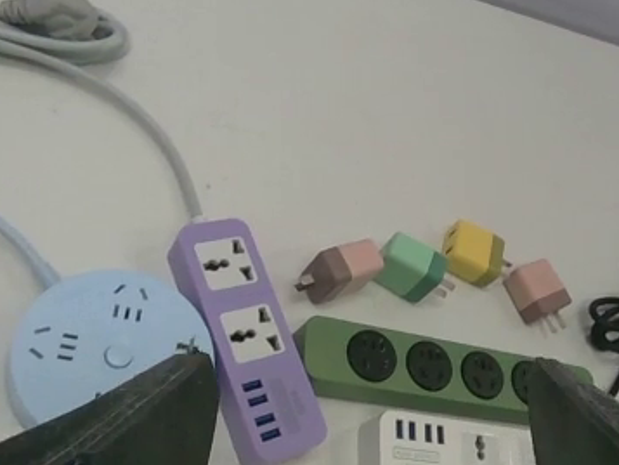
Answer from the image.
Measured in 3D, the distance from the spot at x=97, y=32 to the spot at x=82, y=118 is 0.064 m.
In this photo, of the spot at x=188, y=415 and the spot at x=97, y=32, the one closer to the camera is the spot at x=188, y=415.
Of the spot at x=614, y=39 and the spot at x=134, y=101, the lower depth value goes to the spot at x=134, y=101.
